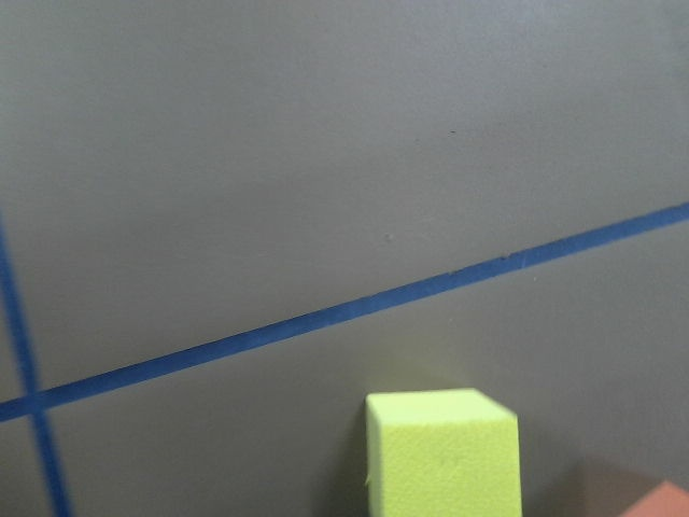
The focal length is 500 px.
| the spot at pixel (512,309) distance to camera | 28.1 cm |
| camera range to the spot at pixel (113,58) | 27.7 cm |
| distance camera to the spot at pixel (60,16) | 27.6 cm |
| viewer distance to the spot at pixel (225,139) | 27.8 cm |
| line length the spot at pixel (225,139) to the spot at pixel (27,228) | 11.6 cm |
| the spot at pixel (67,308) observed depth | 26.8 cm |
